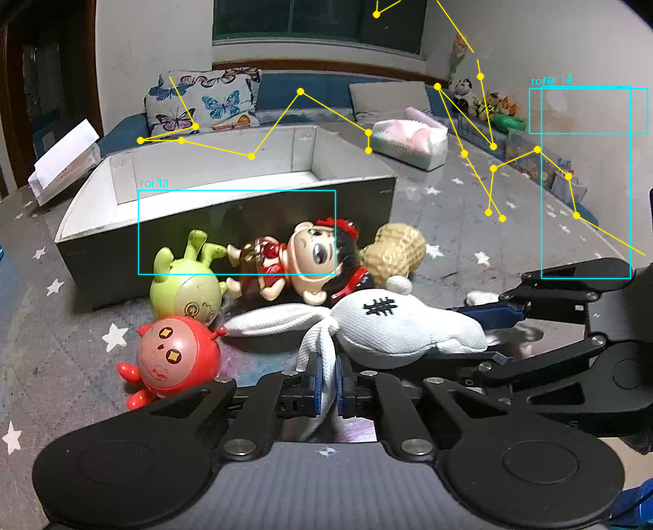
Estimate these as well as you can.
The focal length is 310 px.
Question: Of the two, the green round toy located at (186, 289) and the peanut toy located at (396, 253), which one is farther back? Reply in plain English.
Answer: That's the peanut toy.

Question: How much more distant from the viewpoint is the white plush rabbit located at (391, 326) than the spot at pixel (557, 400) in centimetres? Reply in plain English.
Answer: 5.8 cm.

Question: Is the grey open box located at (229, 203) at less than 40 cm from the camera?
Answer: yep

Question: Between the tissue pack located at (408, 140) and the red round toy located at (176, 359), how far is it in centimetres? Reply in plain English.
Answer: It comes to 46.8 cm.

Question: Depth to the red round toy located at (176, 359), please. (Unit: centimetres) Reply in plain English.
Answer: Somewhere near 13.1 cm.

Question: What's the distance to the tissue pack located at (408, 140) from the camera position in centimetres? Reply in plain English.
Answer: Estimated at 44.8 cm.

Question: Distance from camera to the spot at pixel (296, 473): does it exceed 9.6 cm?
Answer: nope

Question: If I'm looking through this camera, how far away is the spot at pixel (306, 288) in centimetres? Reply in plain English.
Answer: Maybe 19.8 cm.

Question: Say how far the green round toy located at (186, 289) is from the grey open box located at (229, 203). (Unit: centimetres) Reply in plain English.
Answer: About 6.6 cm apart.

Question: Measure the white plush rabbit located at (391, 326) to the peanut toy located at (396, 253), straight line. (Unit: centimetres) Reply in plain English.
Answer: I get 8.2 cm.

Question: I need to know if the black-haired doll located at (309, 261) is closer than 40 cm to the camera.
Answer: yep

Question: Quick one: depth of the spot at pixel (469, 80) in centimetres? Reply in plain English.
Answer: Looks like 196.5 cm.

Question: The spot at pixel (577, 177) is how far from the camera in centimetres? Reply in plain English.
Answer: About 140.0 cm.

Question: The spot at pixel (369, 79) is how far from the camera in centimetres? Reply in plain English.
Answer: 182.7 cm, roughly.

